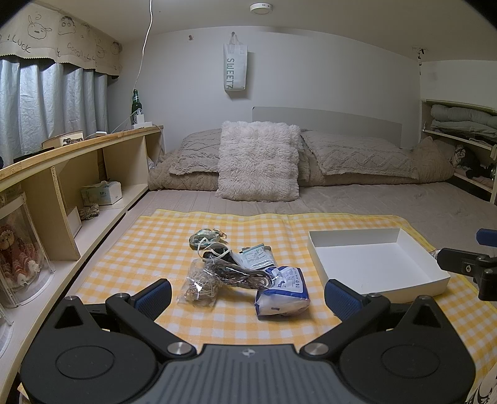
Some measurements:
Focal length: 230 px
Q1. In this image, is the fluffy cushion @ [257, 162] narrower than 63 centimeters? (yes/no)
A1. yes

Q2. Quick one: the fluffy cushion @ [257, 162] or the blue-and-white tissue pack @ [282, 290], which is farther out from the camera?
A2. fluffy cushion

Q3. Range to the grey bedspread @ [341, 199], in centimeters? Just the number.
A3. 99.3

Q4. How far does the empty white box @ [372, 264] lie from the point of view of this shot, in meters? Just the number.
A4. 0.539

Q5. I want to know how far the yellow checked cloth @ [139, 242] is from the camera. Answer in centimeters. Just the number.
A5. 62.1

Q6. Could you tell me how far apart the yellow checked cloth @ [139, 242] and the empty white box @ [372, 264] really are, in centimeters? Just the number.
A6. 64.7

